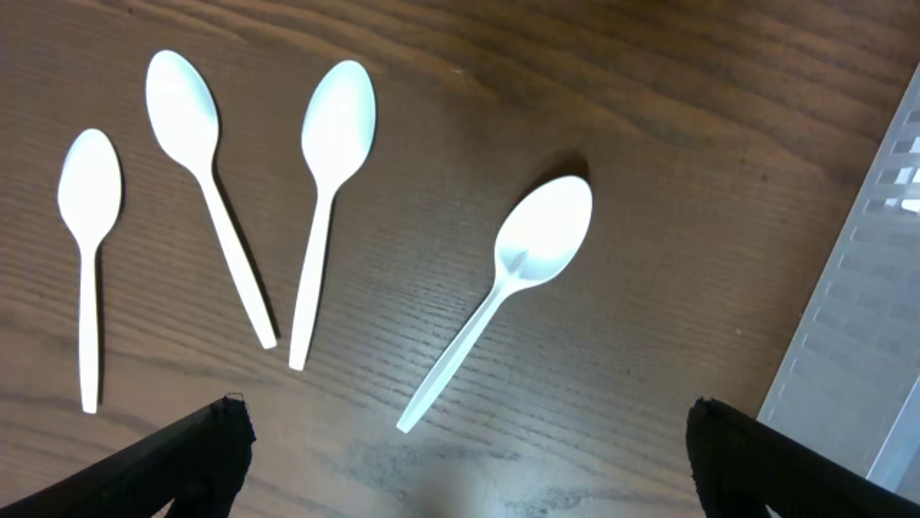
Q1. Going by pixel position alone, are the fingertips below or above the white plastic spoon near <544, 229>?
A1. below

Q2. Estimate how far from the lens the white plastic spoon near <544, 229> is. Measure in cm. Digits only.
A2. 22.8

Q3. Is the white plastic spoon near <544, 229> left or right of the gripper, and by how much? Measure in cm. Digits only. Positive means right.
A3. 3.9

